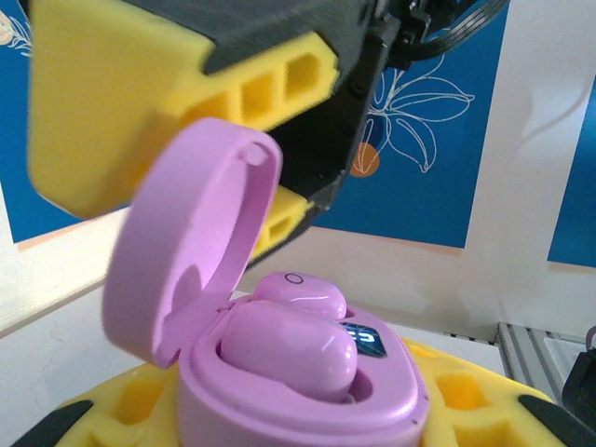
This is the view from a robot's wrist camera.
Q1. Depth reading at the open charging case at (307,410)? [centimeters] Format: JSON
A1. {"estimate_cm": 5.1}

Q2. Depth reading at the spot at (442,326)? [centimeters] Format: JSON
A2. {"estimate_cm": 66.9}

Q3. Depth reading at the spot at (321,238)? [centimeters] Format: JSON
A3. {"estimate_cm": 70.2}

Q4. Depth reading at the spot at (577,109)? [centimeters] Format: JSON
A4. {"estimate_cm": 51.7}

